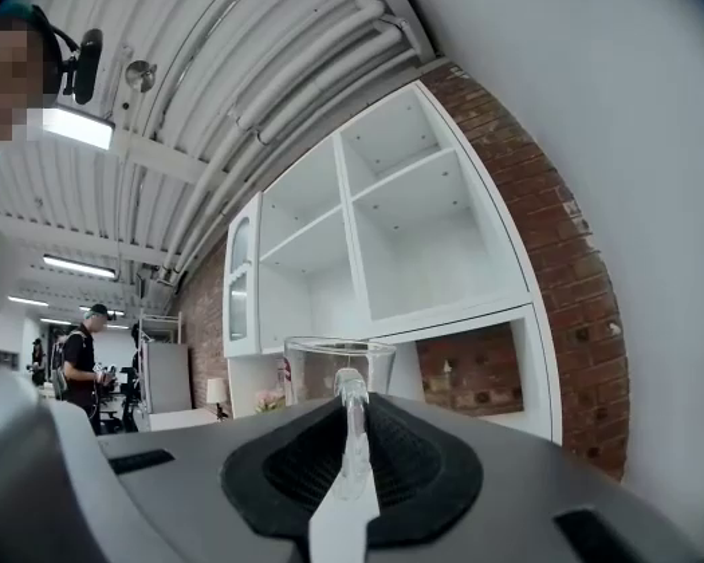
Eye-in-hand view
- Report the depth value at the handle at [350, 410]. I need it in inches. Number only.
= 3.8
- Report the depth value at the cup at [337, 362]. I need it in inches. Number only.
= 4.5
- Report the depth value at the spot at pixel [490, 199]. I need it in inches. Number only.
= 11.9
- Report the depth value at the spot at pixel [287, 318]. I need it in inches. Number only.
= 28.8
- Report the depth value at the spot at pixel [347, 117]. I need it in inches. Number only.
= 44.2
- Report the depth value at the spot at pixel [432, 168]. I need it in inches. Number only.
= 15.7
